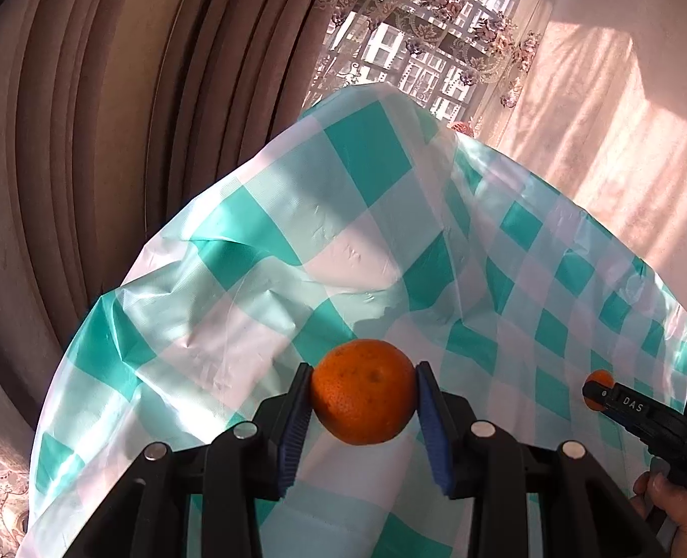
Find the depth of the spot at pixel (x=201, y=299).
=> 15 cm
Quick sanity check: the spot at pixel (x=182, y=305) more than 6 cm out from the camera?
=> yes
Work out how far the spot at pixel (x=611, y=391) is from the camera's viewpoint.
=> 18 cm
